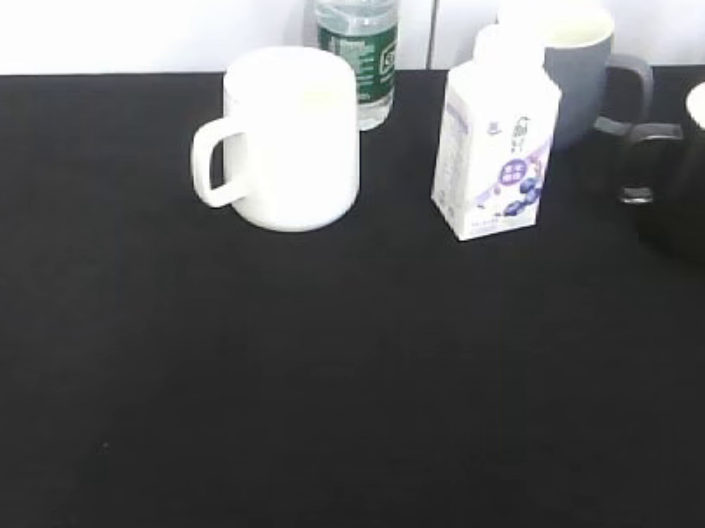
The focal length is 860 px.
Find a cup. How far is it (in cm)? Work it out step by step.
Location: (287, 129)
Edge pixels: (274, 47), (274, 229)
Span in pixels = 229 − 47 = 182 px
Real span ≈ 10.8 cm
Distance from the camera = focal length × real span ÷ span in pixels = 860 × 10.8 ÷ 182 = 51.0 cm
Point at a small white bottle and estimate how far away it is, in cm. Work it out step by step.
Location: (503, 101)
Edge pixels: (484, 234), (511, 30)
Span in pixels = √((511 − 484)² + (234 − 30)²) = 206 px
Real span ≈ 11.7 cm
Distance from the camera = focal length × real span ÷ span in pixels = 860 × 11.7 ÷ 206 = 48.8 cm
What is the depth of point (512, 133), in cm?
48.3
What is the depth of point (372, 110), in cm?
60.8
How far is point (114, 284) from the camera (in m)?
0.51
